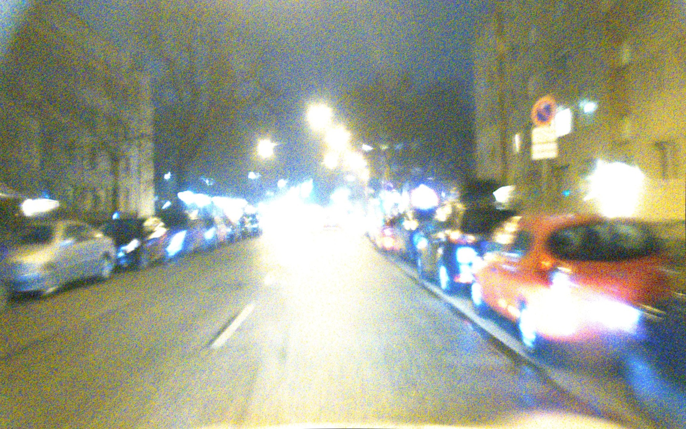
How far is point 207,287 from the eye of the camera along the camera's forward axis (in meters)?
11.7

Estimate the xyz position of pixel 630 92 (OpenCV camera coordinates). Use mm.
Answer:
(10583, -4255, 21701)

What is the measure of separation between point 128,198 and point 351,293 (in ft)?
154

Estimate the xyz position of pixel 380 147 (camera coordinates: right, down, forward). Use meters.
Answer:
(1.82, -3.47, 33.14)

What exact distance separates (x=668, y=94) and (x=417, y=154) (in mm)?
15913

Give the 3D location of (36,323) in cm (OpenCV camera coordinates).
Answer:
(-441, 151, 815)

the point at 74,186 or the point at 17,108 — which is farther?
the point at 74,186

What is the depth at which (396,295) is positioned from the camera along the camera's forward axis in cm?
1090

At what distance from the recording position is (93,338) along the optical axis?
6.97 meters

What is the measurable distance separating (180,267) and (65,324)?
8.59m

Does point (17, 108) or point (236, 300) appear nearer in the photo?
point (236, 300)

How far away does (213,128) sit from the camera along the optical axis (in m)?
40.5

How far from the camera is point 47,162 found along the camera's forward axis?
37732 millimetres

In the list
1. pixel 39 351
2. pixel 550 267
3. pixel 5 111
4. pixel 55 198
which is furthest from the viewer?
pixel 55 198

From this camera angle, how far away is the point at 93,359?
603 centimetres

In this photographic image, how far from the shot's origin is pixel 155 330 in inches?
300

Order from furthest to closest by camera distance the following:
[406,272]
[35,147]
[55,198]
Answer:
1. [55,198]
2. [35,147]
3. [406,272]

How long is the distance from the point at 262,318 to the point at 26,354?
3210 mm

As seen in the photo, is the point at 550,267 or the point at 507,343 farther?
the point at 507,343

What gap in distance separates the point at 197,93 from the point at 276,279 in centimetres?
2638

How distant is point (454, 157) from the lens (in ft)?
118

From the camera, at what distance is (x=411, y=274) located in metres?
14.5

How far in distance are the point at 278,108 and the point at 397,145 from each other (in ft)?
30.5
